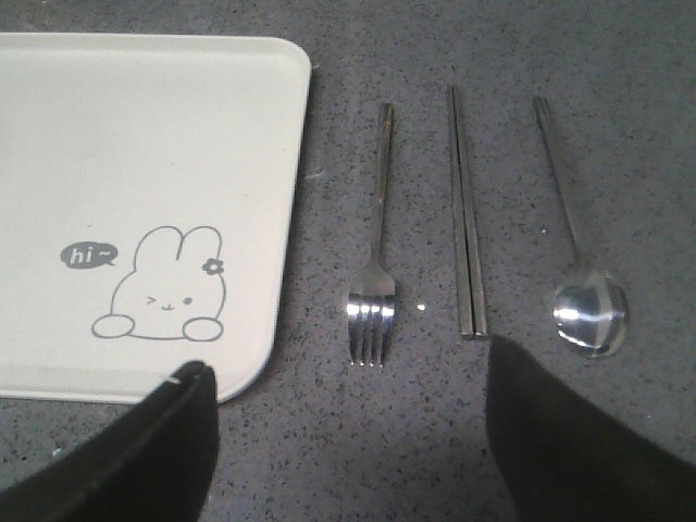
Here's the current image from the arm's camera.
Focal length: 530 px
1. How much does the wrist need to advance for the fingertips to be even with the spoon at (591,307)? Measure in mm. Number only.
151
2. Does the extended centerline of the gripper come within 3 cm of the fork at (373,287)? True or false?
False.
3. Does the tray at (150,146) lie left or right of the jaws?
left
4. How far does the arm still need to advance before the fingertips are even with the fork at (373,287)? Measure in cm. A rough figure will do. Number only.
16
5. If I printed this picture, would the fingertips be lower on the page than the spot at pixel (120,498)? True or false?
False.
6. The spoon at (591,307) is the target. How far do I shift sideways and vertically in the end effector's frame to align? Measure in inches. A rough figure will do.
5 right / 2 down
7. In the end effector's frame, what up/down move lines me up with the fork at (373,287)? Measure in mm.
46 down
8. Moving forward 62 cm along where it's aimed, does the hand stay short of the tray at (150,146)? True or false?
False.
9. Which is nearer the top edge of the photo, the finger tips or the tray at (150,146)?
The tray at (150,146).
